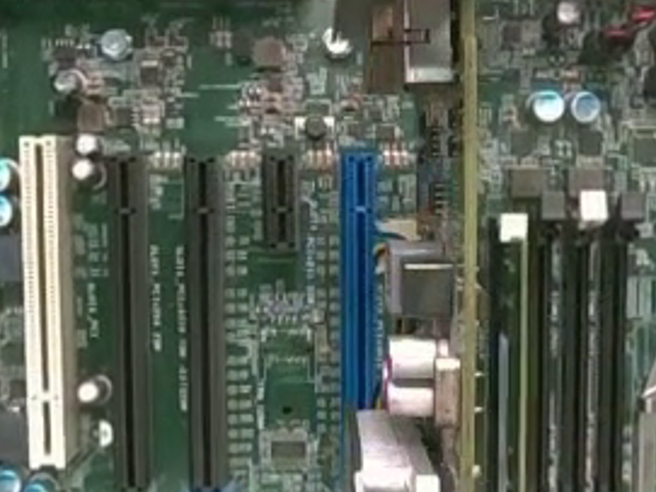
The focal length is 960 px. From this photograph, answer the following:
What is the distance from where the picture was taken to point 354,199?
25.1cm

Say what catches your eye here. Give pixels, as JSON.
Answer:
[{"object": "gpu", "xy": [465, 388]}]

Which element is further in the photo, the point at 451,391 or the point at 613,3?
the point at 613,3

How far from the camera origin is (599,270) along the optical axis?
0.255m

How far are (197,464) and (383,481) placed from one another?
0.129 meters

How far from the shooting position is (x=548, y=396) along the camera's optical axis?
0.844ft

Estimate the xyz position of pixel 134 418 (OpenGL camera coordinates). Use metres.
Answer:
(-0.052, -0.046, -0.257)

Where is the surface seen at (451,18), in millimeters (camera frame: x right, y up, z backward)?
(17, 31, -128)

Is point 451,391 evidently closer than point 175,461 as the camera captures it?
Yes

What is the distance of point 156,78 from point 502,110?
0.303 ft

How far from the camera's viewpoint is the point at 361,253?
0.252 metres

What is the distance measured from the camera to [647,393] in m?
0.259

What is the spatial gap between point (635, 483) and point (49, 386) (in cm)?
16.0

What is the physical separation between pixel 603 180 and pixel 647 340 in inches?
1.81

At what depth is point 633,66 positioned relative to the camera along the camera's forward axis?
25.5 centimetres

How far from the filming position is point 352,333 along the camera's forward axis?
254mm

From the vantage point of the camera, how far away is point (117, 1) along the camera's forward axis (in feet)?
0.829
